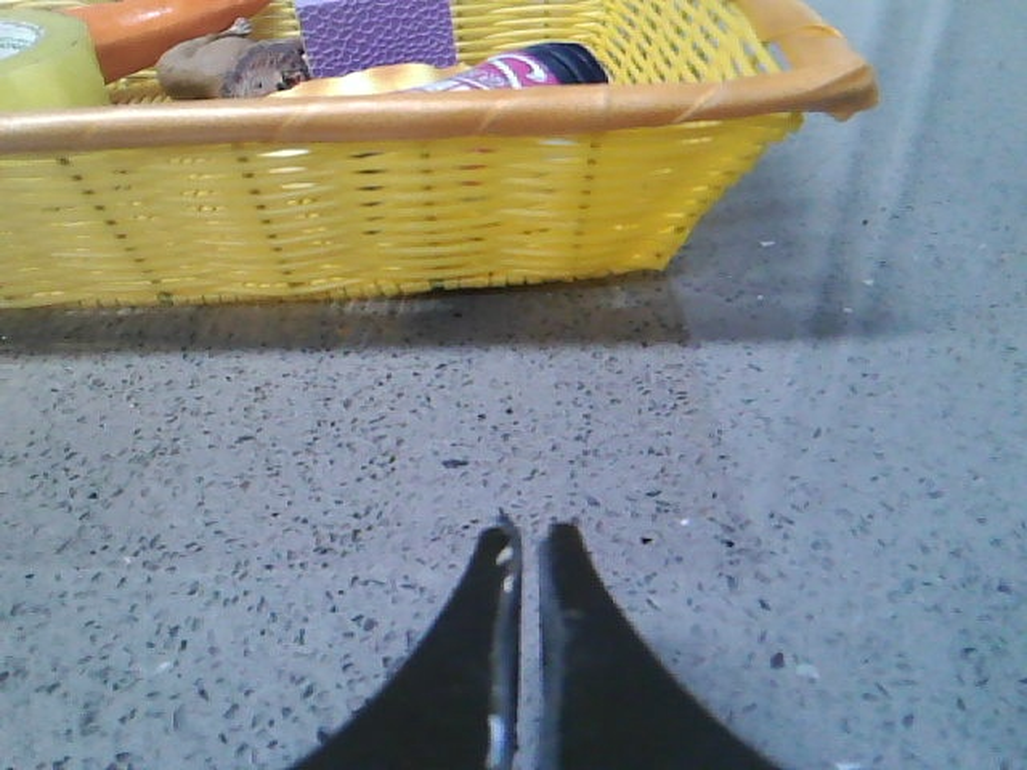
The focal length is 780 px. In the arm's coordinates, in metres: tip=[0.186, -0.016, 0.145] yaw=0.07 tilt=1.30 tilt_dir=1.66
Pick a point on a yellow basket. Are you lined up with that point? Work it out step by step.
Yellow basket: at (148, 199)
Spot straight below the gripper: (538, 731)
Offset right in the image ≈ -0.090 m
Offset up in the image ≈ 0.108 m
Image right, in the arm's axes = (cos(yaw), sin(yaw)) = (cos(0.07), sin(0.07)) = (0.998, 0.070)
Image up, in the arm's axes = (-sin(yaw), cos(yaw)) = (-0.070, 0.998)
Move = offset right × image right + offset up × image up = -0.090 × (0.998, 0.070) + 0.108 × (-0.070, 0.998) = (-0.097, 0.101) m
New position = tip + move = (0.186, -0.016) + (-0.097, 0.101) = (0.089, 0.085) m
Distance to move = √((-0.097)² + 0.101²) = 0.140 m
Lined up (within 0.02 m)? 0.140 ≥ 0.02, so no
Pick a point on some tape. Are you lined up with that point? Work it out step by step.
Tape: at (48, 56)
Spot straight below the gripper: (538, 731)
Offset right in the image ≈ -0.164 m
Offset up in the image ≈ 0.222 m
Image right, in the arm's axes = (cos(yaw), sin(yaw)) = (cos(0.07), sin(0.07)) = (0.998, 0.070)
Image up, in the arm's axes = (-sin(yaw), cos(yaw)) = (-0.070, 0.998)
Move = offset right × image right + offset up × image up = -0.164 × (0.998, 0.070) + 0.222 × (-0.070, 0.998) = (-0.179, 0.210) m
New position = tip + move = (0.186, -0.016) + (-0.179, 0.210) = (0.007, 0.194) m
Distance to move = √((-0.179)² + 0.210²) = 0.276 m
Lined up (within 0.02 m)? 0.276 ≥ 0.02, so no
